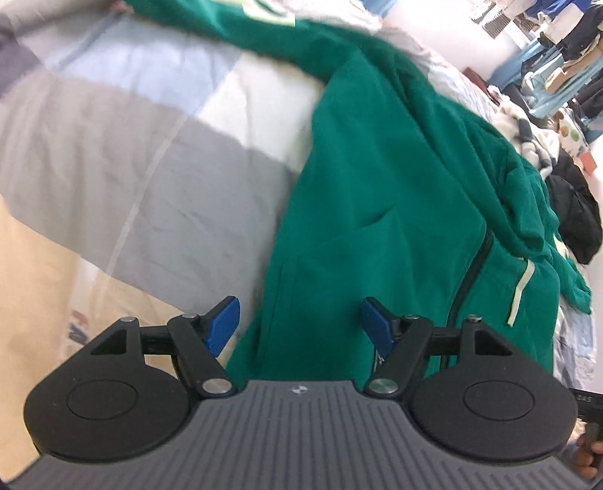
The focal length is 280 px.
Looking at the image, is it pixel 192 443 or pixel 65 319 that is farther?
pixel 65 319

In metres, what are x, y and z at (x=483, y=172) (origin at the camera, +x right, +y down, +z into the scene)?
(0.255, -0.092, 0.329)

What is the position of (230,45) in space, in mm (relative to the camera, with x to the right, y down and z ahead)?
(-97, -263, 316)

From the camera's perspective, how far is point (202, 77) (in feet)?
0.899

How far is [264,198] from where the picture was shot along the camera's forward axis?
9.38 inches

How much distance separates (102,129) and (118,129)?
0.016 metres

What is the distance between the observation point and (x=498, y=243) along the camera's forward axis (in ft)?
0.907

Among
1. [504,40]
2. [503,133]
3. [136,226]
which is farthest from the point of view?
[504,40]

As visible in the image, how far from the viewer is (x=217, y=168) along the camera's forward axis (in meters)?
0.230

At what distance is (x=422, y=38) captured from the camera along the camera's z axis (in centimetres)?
167.1

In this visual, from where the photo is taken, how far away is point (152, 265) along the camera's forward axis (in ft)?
0.574

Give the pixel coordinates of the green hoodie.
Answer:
[377,196]

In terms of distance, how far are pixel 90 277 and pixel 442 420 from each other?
7.97 inches

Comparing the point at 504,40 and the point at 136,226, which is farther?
the point at 504,40

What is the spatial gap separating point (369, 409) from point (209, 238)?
0.175 metres

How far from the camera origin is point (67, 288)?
0.462ft

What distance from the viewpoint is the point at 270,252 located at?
0.718 feet

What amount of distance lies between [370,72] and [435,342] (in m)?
0.352
